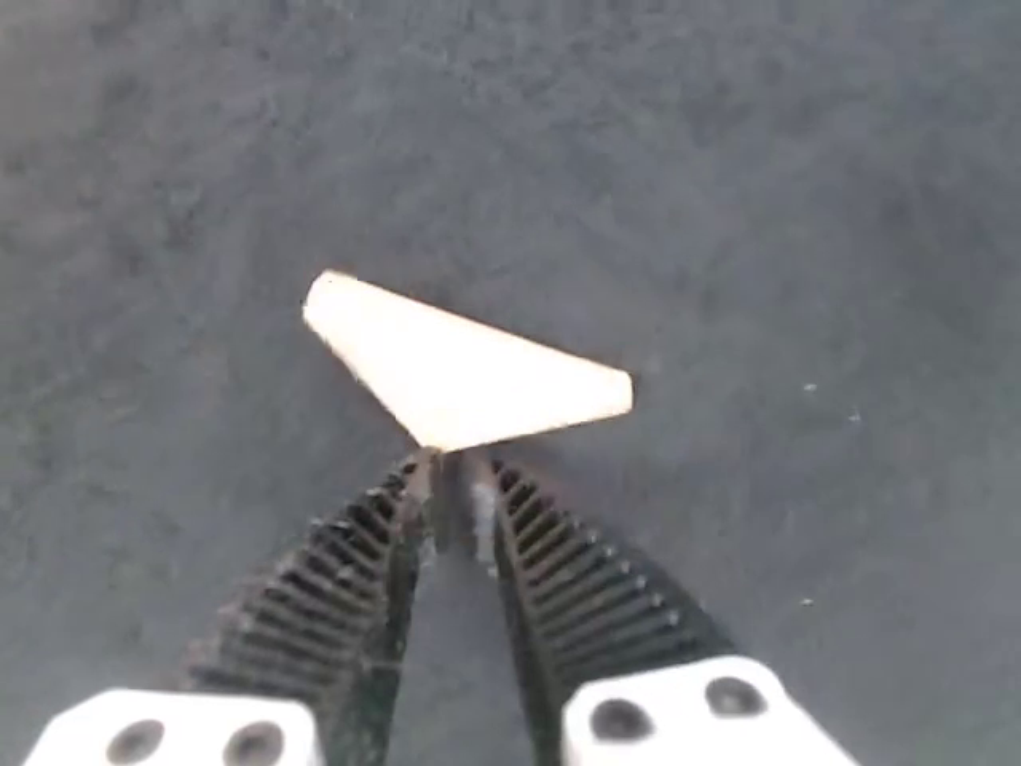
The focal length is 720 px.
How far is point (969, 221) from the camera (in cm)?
12.2
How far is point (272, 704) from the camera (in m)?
0.075
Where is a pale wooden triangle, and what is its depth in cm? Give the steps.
Position in the image: (463, 380)
Edge pixels: (435, 449), (479, 322)
Apparent size = sqrt((479 - 435)^2 + (449 - 322)^2) = 134 px
Real size: about 2.3 cm
Depth = focal length * real size / apparent size = 720 * 2.3 / 134 = 12.4 cm
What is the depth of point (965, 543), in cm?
15.5
